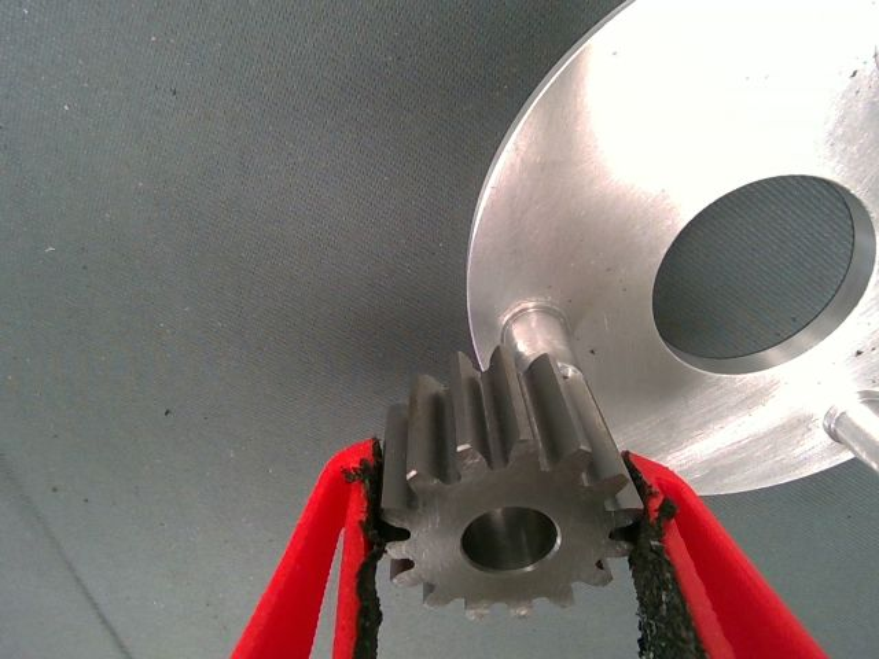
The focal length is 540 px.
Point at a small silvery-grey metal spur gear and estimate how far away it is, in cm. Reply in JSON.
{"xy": [508, 488], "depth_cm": 7.6}
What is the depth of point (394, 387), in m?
0.143
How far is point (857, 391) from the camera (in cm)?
13.8
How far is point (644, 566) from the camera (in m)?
0.079
